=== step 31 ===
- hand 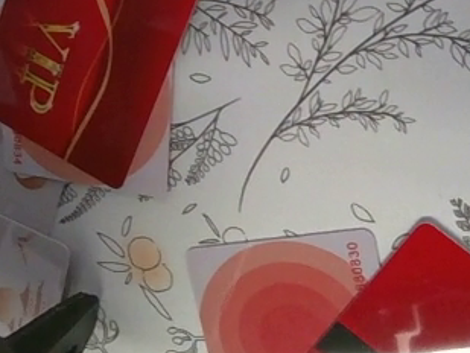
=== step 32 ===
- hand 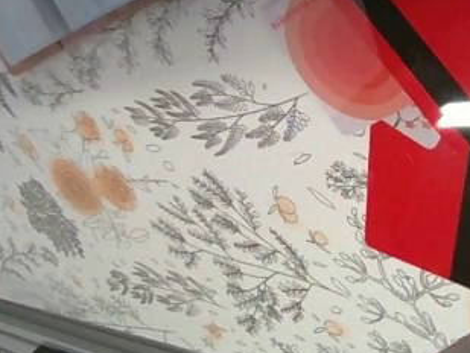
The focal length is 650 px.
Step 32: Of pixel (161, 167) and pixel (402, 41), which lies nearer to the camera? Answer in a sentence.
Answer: I'd say pixel (402, 41).
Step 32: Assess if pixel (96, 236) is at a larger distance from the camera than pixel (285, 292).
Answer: yes
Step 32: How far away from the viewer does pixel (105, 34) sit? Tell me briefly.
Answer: Roughly 11.7 inches.
